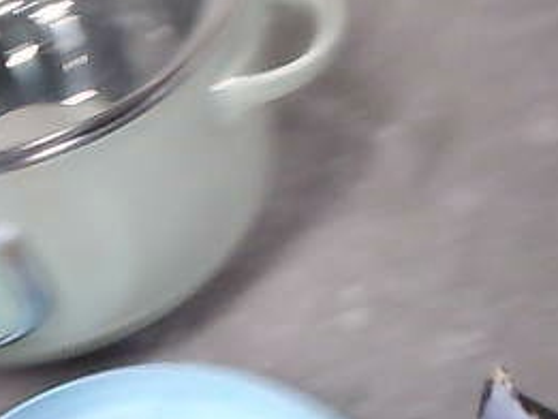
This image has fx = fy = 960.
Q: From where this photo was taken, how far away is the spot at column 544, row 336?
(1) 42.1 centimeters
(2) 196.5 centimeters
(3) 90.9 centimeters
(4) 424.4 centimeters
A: 1
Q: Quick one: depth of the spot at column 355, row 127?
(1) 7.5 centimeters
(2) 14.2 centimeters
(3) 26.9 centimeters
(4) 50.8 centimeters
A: 4
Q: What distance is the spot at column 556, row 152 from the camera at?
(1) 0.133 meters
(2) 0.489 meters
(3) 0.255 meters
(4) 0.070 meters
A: 2
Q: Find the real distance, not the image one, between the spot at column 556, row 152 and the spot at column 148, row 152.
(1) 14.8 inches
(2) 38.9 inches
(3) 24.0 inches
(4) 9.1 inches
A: 4
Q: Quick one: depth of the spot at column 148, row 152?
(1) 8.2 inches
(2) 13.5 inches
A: 2
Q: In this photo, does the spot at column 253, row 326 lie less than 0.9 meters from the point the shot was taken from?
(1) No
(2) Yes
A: 2
